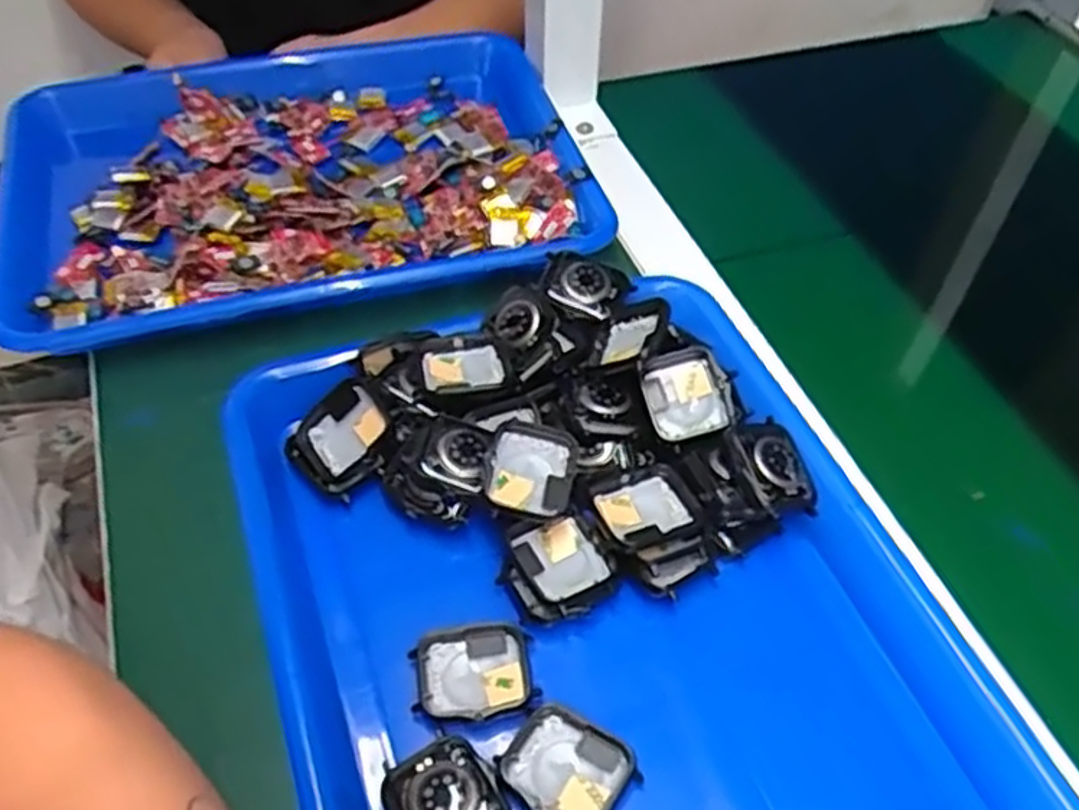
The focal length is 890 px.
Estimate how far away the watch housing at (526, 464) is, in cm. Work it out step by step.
Endpoints: (532, 425), (532, 516)
True span: about 4.0 cm
Apparent span = 516 - 425 = 91 px
Depth = focal length * true span / apparent span = 890 * 4.0 / 91 = 39.1 cm
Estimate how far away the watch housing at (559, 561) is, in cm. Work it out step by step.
Endpoints: (505, 571), (615, 570)
True span: about 4.6 cm
Apparent span = sqrt((615 - 505)^2 + (571 - 570)^2) = 110 px
Depth = focal length * true span / apparent span = 890 * 4.6 / 110 = 37.2 cm
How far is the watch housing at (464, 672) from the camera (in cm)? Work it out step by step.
Endpoints: (415, 672), (530, 672)
True span: about 4.5 cm
Apparent span = 530 - 415 = 115 px
Depth = focal length * true span / apparent span = 890 * 4.5 / 115 = 34.8 cm
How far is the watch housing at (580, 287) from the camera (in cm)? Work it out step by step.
Endpoints: (549, 263), (616, 304)
True span: about 4.0 cm
Apparent span = sqrt((616 - 549)^2 + (304 - 263)^2) = 79 px
Depth = focal length * true span / apparent span = 890 * 4.0 / 79 = 45.1 cm
